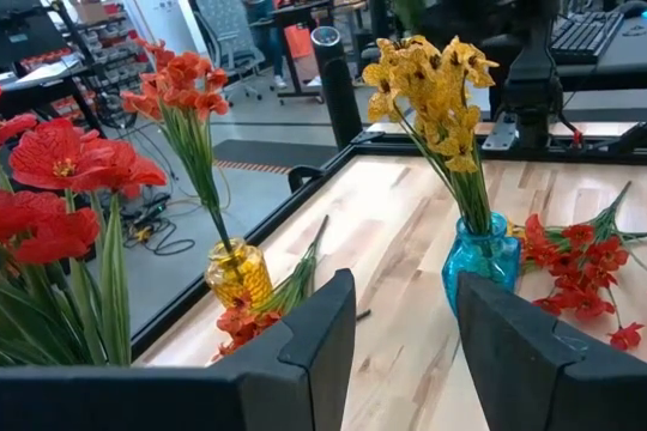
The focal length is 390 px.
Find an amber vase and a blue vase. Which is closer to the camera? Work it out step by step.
Amber vase: pixel (239, 280), depth ≈ 46.0 cm
Blue vase: pixel (483, 255), depth ≈ 36.0 cm
Compare the depths: 36.0 < 46.0
Answer: blue vase
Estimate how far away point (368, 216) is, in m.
0.65
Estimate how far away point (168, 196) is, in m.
2.99
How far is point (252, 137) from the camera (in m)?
3.93
